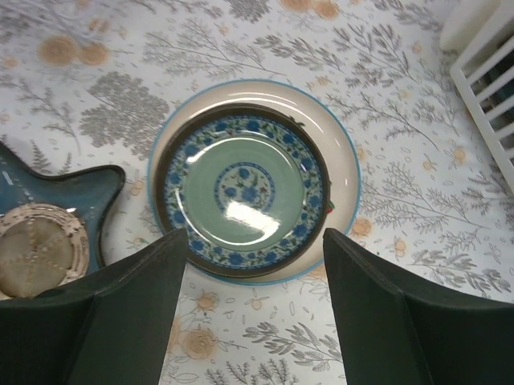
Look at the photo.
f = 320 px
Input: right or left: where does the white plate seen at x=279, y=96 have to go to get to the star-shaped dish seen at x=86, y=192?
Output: left
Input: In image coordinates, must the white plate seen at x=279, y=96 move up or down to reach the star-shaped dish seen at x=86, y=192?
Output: down
